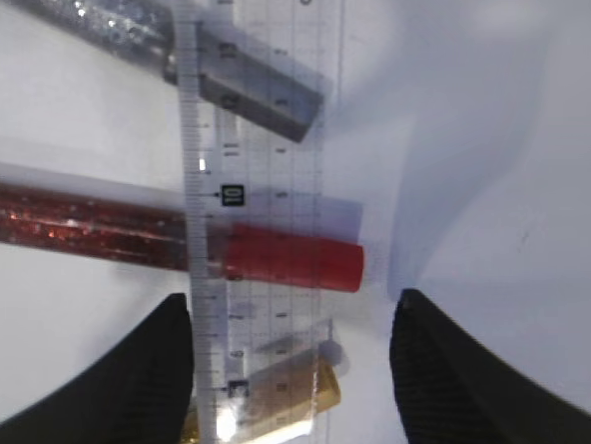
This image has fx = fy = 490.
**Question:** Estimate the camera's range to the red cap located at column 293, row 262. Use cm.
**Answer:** 11.8 centimeters

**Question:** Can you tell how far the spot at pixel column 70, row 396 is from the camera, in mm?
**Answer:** 77 millimeters

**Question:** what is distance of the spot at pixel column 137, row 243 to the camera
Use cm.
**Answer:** 11.8 centimeters

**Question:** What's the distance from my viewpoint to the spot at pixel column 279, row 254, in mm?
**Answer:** 118 millimeters

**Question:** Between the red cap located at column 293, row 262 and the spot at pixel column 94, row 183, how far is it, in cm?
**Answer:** 5.3 centimeters

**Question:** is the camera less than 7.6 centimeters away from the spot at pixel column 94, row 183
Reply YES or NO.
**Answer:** NO

